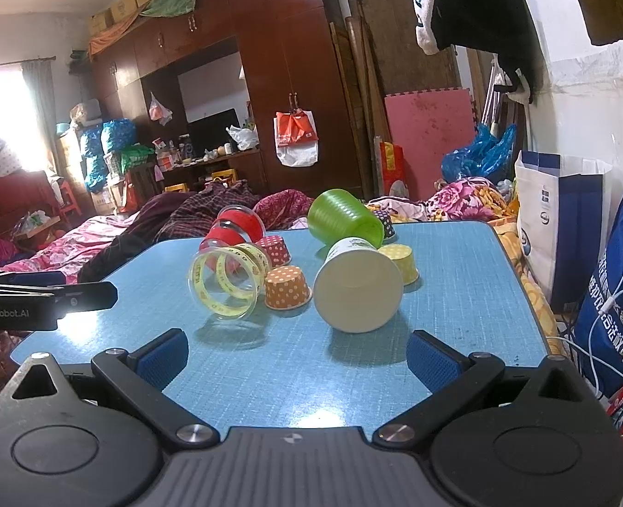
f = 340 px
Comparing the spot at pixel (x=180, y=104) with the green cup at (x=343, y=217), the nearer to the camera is the green cup at (x=343, y=217).
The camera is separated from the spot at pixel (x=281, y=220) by 4.4 feet.
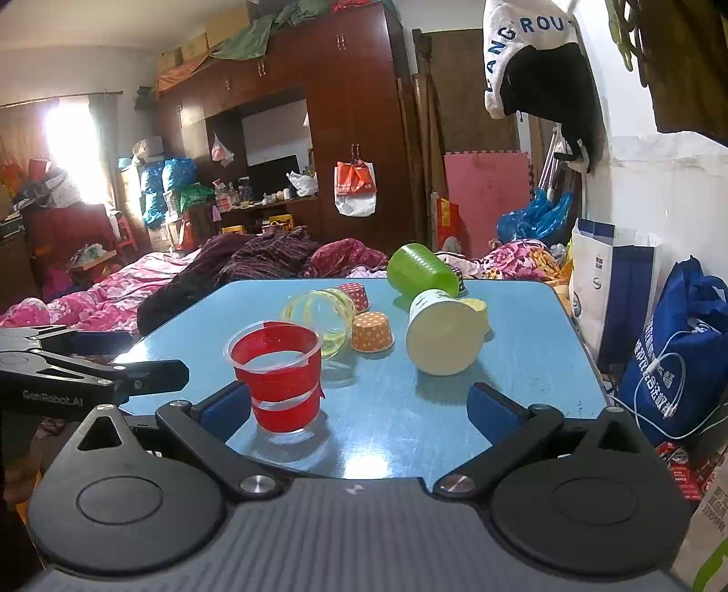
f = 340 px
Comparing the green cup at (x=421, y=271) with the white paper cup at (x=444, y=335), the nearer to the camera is the white paper cup.
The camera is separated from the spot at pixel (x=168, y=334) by 1.4 feet.
